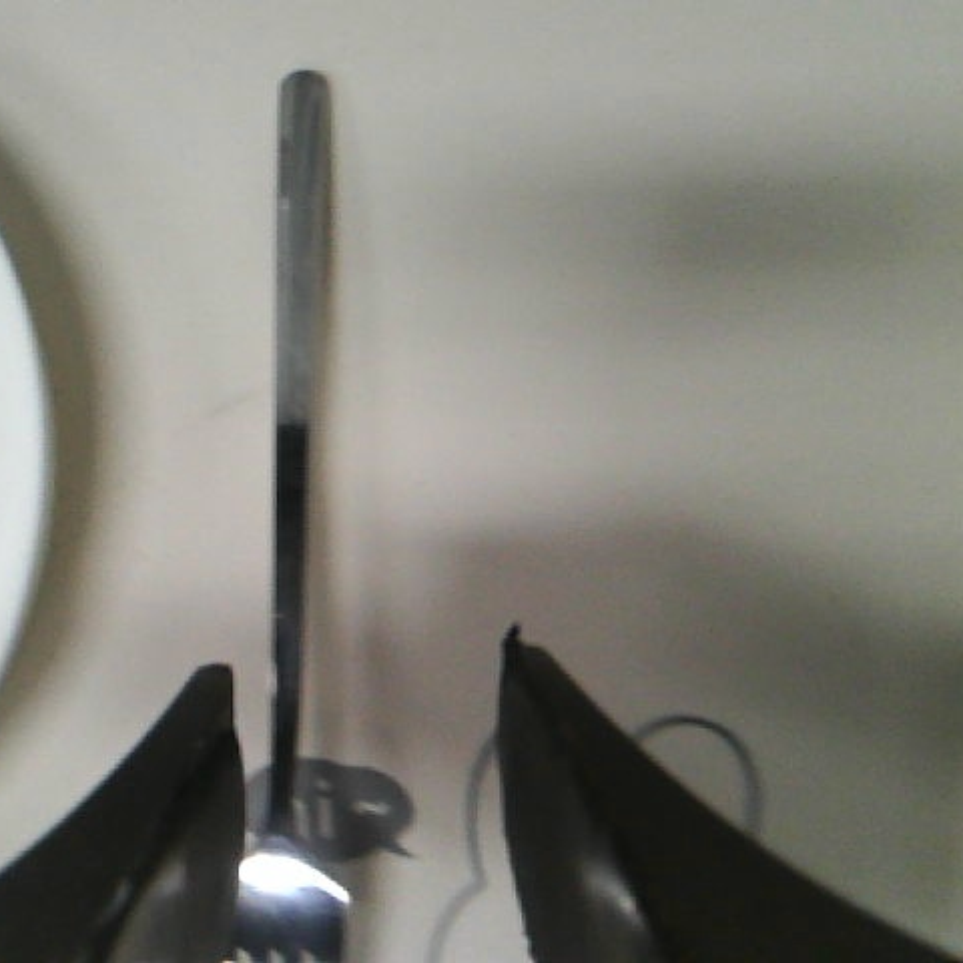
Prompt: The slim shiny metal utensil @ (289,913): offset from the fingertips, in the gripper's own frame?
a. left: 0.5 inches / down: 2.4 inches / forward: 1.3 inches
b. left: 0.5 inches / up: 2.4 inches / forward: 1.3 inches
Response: a.

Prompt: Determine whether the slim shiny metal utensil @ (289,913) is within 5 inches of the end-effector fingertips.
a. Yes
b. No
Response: a.

